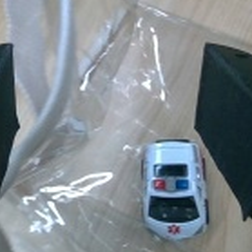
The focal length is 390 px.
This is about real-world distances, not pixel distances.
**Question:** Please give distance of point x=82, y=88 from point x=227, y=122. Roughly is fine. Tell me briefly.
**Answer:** Close to 24 centimeters.

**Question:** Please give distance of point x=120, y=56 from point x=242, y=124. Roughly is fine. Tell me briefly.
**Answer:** Close to 24 centimeters.

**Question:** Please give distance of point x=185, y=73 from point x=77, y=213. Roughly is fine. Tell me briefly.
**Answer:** Close to 14 centimeters.

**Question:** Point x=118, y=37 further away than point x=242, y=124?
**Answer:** Yes

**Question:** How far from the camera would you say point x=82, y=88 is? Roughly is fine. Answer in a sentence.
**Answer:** Its depth is about 32 centimeters.

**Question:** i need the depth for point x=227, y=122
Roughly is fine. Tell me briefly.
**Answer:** 10 centimeters from the camera.

